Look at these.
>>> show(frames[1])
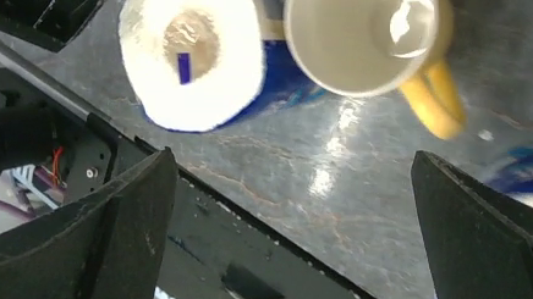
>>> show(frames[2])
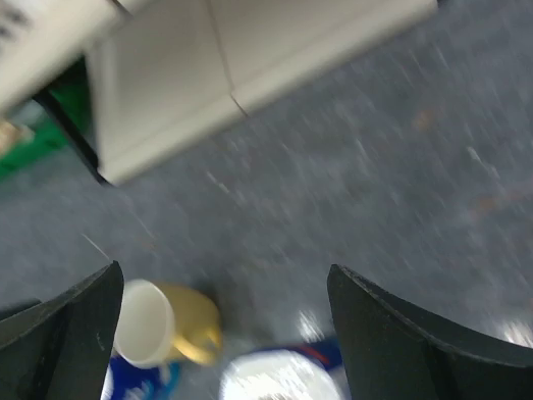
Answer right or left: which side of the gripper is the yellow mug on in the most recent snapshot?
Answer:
Left
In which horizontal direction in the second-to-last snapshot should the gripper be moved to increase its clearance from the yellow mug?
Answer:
Left
